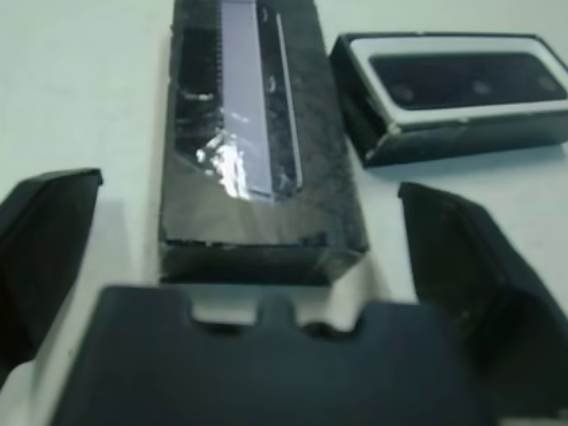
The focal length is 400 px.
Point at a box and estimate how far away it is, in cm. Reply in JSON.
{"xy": [261, 208], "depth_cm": 10.2}
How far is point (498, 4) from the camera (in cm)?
23.4
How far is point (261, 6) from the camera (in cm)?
14.3
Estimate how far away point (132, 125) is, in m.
0.139
